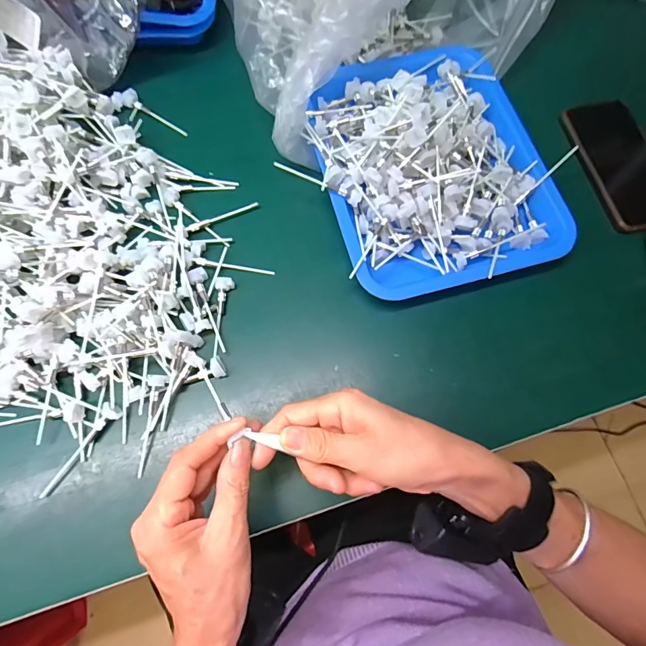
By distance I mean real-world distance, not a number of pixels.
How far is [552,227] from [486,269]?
0.093 meters

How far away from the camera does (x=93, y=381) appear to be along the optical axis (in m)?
0.349

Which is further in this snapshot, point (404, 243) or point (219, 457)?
point (404, 243)

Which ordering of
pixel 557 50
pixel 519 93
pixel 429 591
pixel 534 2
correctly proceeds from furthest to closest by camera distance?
pixel 519 93, pixel 557 50, pixel 534 2, pixel 429 591

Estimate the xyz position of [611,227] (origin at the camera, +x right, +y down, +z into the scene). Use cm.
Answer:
(30.8, -10.3, 42.2)

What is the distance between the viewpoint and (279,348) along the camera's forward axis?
1.241 feet

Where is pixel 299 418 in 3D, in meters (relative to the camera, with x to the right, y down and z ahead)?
(-0.016, 0.065, 0.268)

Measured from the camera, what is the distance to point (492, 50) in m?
0.453

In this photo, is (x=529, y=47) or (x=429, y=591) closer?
(x=429, y=591)

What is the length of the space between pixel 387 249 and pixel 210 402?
8.75 inches

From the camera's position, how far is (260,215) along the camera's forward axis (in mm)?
420

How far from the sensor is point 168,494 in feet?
0.755

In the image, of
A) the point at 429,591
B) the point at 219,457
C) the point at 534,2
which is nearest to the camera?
the point at 219,457

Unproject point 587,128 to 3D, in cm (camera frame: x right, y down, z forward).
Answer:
(32.1, -23.7, 47.9)

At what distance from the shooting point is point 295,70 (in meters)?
0.371

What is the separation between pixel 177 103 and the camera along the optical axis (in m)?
0.468

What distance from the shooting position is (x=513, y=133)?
0.428m

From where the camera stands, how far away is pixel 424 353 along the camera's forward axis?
0.378 metres

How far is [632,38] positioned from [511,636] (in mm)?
753

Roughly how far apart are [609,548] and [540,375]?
0.148 meters

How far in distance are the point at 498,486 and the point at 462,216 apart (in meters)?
0.251

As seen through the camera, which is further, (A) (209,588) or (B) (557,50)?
(B) (557,50)

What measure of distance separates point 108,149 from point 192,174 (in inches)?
3.77
